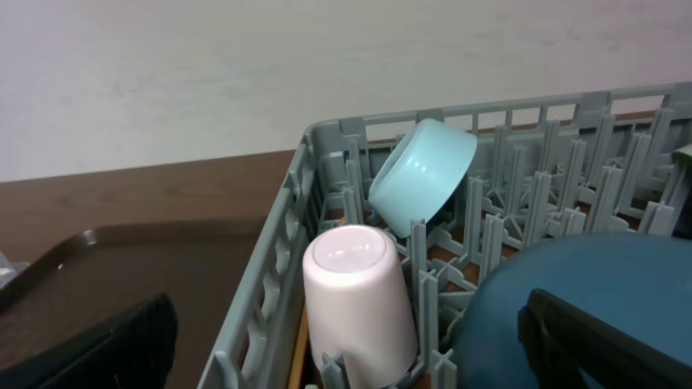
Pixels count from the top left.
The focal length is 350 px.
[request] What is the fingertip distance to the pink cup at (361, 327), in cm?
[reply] ~11.0 centimeters
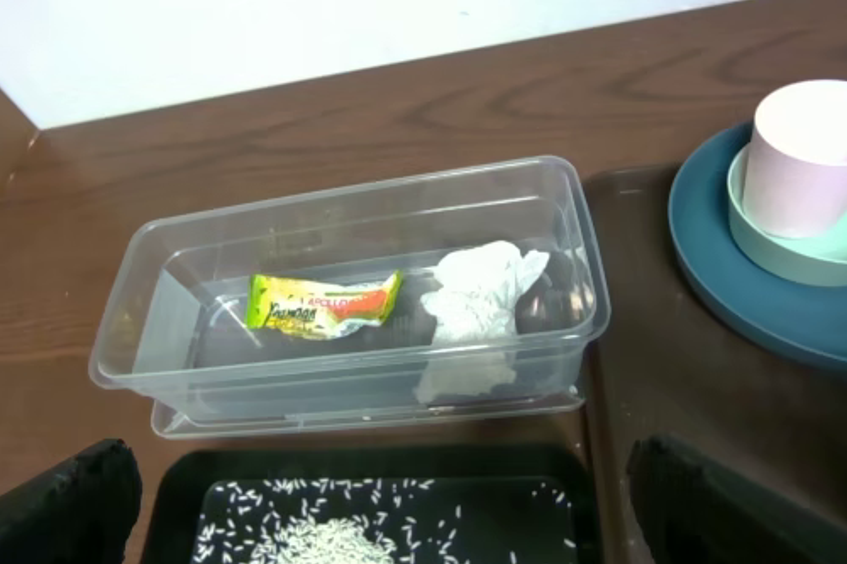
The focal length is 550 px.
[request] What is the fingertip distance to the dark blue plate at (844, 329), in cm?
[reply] ~38.4 centimeters
